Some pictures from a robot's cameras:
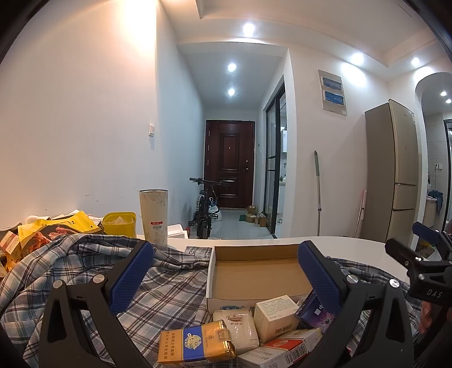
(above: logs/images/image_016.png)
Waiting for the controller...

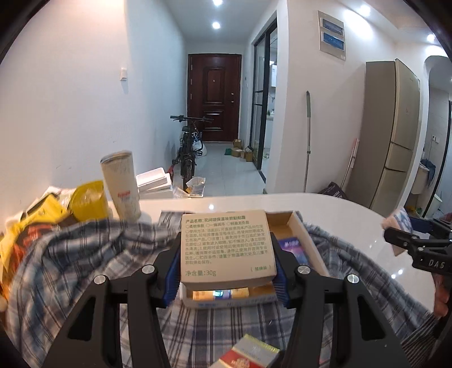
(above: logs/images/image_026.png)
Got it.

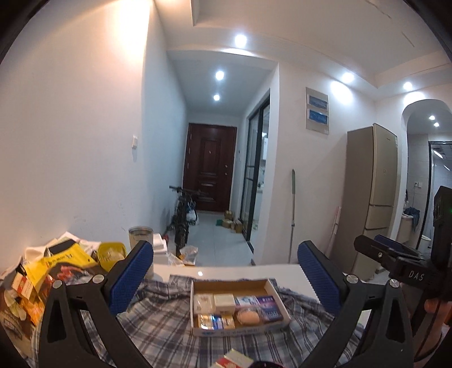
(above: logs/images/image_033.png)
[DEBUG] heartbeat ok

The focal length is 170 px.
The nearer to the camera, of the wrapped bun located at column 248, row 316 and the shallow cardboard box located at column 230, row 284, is the wrapped bun.
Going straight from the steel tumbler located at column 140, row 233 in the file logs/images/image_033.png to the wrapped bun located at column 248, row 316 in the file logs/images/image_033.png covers 1.3 feet.
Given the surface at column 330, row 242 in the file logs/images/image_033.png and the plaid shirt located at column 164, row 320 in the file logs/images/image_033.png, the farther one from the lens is the surface at column 330, row 242 in the file logs/images/image_033.png.
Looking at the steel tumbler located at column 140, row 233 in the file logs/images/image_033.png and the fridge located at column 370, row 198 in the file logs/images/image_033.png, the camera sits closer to the steel tumbler.
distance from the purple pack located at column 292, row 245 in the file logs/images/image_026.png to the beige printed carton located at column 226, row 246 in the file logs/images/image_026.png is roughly 0.9 feet
